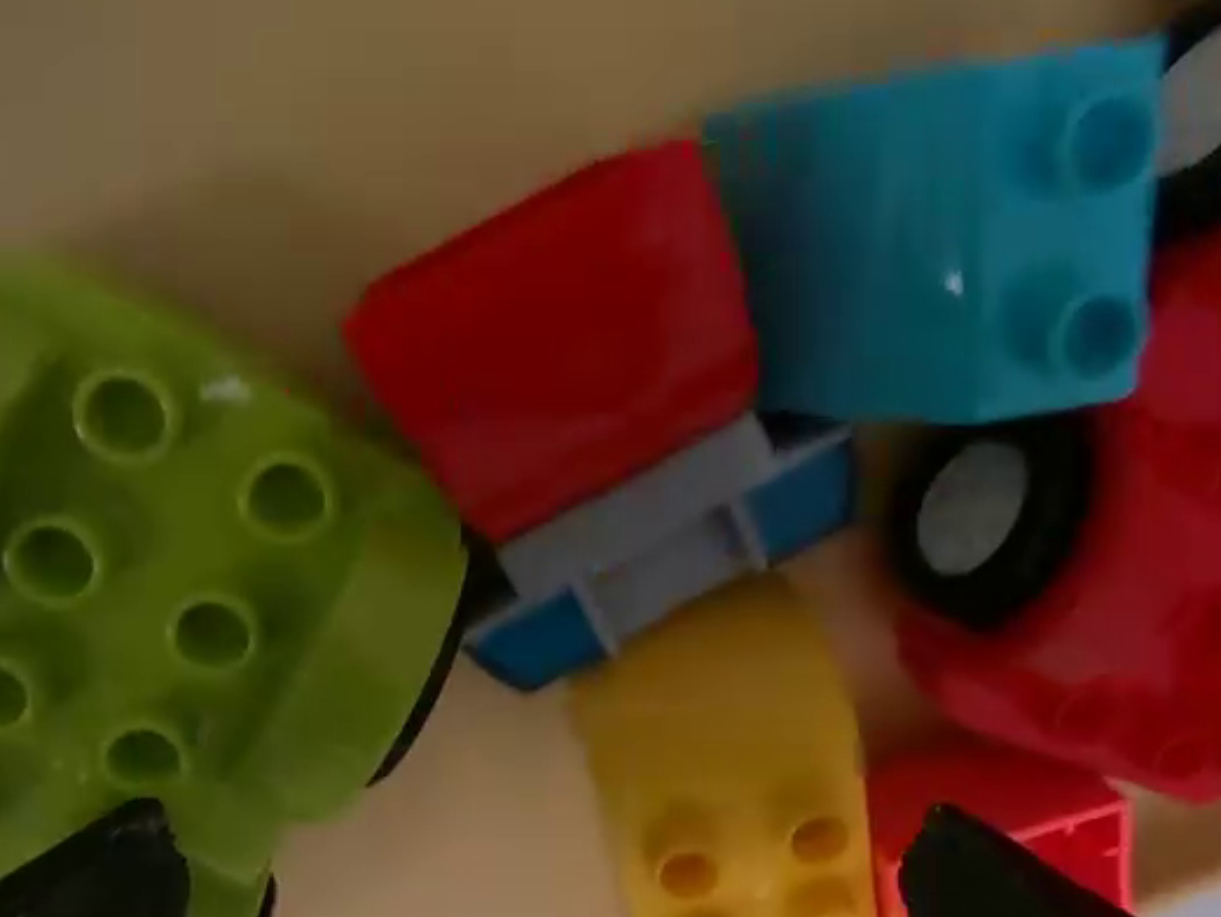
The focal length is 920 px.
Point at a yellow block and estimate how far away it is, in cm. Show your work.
Location: (719, 726)
Edge pixels: (608, 828), (860, 763)
Span in the image = √((860 - 608)² + (828 - 763)²) = 260 px
True span ≈ 3.1 cm
Distance = focal length × true span / span in the image = 920 × 3.1 / 260 = 11.0 cm
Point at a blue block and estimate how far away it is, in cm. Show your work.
Location: (943, 223)
Edge pixels: (931, 72), (985, 419)
Span in the image = √((985 - 931)² + (419 - 72)²) = 351 px
True span ≈ 3.1 cm
Distance = focal length × true span / span in the image = 920 × 3.1 / 351 = 8.1 cm
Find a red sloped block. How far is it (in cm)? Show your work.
Location: (569, 340)
Edge pixels: (403, 431), (732, 253)
Span in the image = √((732 - 403)² + (431 - 253)²) = 374 px
True span ≈ 3.4 cm
Distance = focal length × true span / span in the image = 920 × 3.4 / 374 = 8.4 cm
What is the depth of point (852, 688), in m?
0.127
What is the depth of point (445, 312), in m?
0.078
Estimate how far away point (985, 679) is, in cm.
10.4
